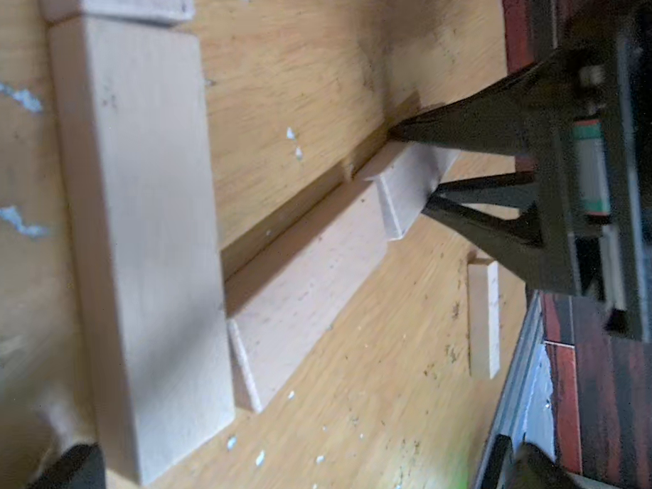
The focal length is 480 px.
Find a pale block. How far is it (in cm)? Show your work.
Position in the image: (128, 69)
Endpoints: (122, 23), (166, 469)
Apparent span = √((166 − 122)² + (469 − 23)²) = 448 px
Actual span ≈ 8.9 cm
Distance = focal length × actual span / apparent span = 480 × 8.9 / 448 = 9.5 cm
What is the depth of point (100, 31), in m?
0.091
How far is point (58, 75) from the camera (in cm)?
9.3
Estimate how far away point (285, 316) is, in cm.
14.4
